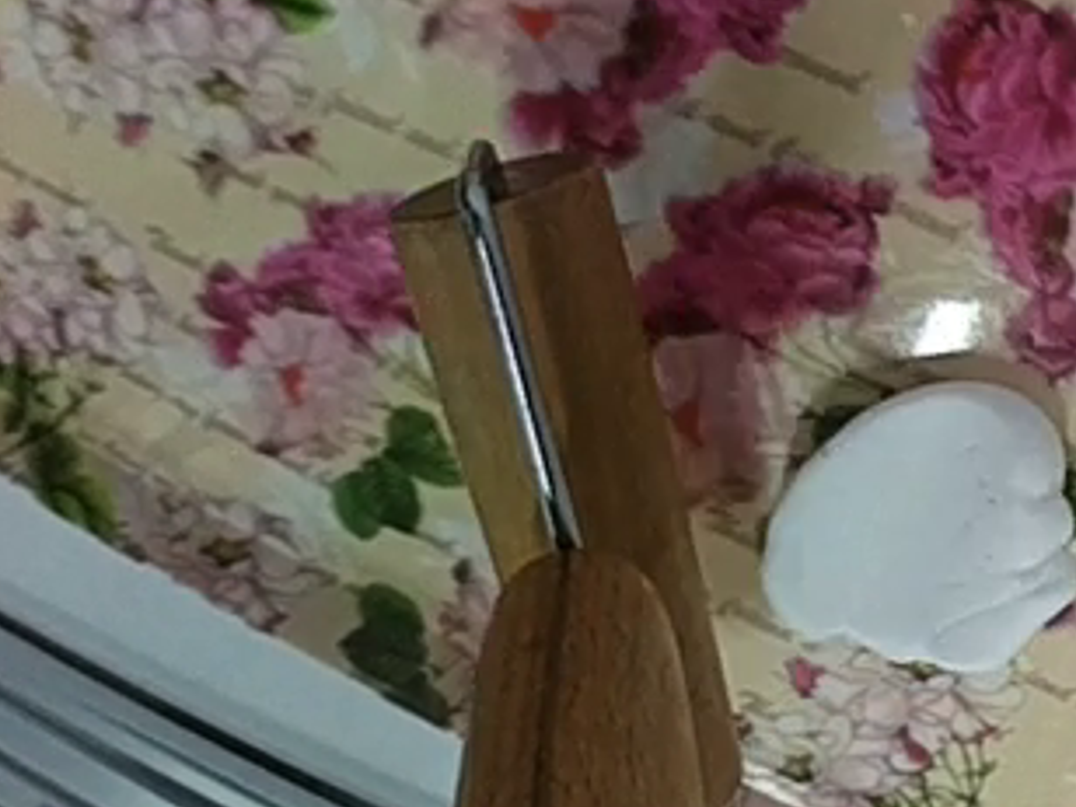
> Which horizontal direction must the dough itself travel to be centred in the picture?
Left.
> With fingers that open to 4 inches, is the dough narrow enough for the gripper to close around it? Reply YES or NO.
YES.
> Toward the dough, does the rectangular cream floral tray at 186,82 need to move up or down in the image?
Down.
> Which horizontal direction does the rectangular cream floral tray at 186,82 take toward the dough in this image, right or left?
Right.
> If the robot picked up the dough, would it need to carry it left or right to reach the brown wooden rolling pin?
Left.
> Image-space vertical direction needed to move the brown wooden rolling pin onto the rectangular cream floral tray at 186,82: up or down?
Up.
